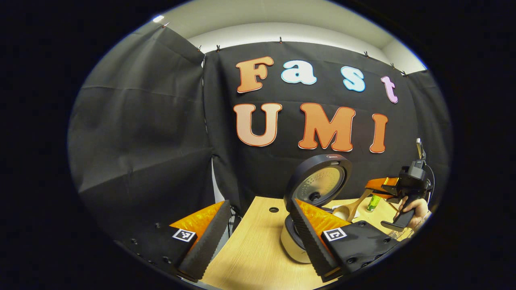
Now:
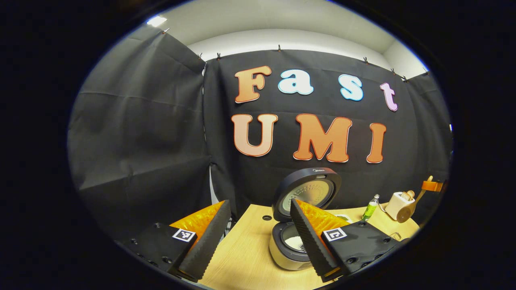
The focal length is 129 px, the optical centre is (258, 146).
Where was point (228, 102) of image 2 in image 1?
[230, 92]
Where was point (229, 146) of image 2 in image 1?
[232, 137]
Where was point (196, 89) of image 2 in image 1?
[195, 80]
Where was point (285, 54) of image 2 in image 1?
[286, 46]
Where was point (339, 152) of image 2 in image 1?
[343, 141]
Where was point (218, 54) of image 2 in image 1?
[218, 47]
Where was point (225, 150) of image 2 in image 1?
[227, 141]
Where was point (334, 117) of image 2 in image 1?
[338, 107]
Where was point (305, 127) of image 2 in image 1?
[309, 116]
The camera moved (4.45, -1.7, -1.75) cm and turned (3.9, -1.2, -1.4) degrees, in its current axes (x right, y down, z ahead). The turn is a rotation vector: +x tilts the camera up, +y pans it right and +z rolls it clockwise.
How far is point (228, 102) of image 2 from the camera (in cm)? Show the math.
In image 1: (230, 92)
Lens distortion: too large to triangulate
Depth by eye ≈ 87.8 cm
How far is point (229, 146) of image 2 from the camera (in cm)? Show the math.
In image 1: (232, 137)
Lens distortion: small
Corrected for the turn = (232, 137) rotated by (-3.9, 1.2, 1.4) degrees = (235, 145)
Disparity in x = 235 - 229 = 6 px, too small to triangulate
Depth by eye ≈ 96.3 cm
